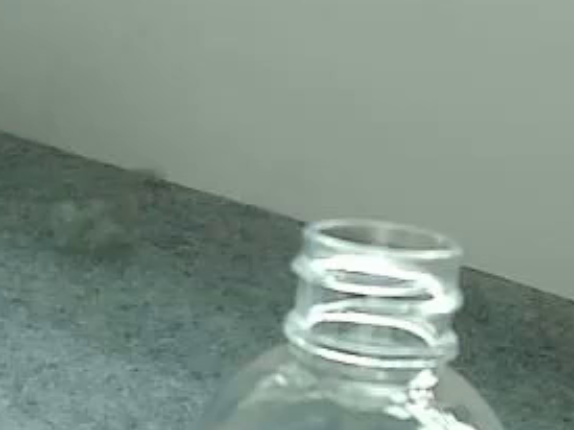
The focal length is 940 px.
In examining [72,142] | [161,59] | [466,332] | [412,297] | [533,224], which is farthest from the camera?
[72,142]

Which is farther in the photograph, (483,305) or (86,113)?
(86,113)

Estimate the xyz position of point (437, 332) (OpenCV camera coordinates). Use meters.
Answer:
(0.016, 0.013, 0.102)

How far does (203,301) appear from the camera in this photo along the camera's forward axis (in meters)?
0.413

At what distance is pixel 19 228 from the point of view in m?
0.451

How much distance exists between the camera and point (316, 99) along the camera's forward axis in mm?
478

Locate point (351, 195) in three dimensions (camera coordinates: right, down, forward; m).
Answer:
(0.033, -0.010, 0.489)

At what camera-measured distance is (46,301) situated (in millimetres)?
396

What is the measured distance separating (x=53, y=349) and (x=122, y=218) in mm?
121

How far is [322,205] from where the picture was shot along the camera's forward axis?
0.497 meters

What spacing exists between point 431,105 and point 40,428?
24.1 centimetres

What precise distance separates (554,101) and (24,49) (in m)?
0.285

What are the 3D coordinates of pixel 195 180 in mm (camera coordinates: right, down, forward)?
(-50, -19, 521)

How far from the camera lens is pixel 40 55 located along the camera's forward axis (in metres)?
0.529

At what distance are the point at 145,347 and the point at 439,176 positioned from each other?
0.177m

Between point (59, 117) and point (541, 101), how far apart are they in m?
0.264

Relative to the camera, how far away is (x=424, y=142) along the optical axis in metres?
0.464

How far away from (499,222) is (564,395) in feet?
0.353

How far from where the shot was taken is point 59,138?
0.544 meters

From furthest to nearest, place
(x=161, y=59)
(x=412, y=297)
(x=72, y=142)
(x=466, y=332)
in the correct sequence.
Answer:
(x=72, y=142) > (x=161, y=59) > (x=466, y=332) > (x=412, y=297)

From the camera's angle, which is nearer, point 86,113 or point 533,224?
point 533,224

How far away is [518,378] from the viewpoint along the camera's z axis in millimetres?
391

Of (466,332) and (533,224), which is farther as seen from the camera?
(533,224)
